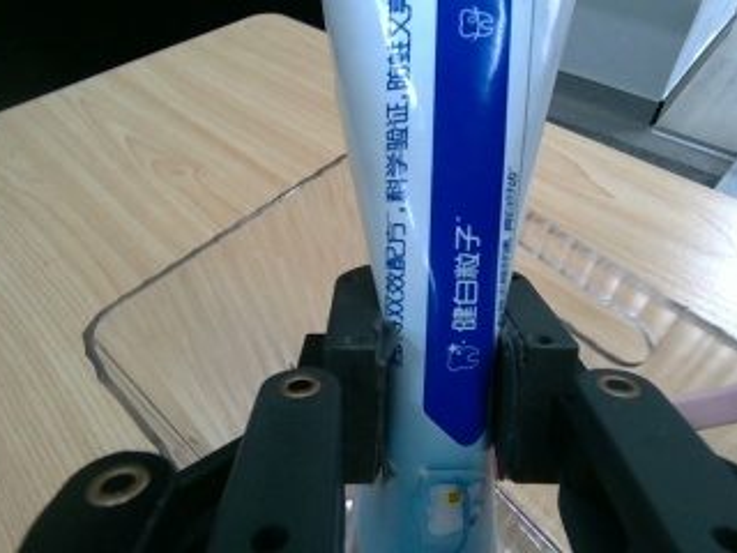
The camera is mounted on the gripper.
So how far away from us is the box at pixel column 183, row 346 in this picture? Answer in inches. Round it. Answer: ~9 inches
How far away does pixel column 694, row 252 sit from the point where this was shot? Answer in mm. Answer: ~253 millimeters
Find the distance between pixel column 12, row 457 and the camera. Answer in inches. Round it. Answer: ~8 inches
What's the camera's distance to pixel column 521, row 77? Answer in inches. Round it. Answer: ~3 inches
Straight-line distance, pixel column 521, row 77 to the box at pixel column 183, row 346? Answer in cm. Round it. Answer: ~20 centimeters
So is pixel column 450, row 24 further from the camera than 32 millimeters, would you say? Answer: Yes
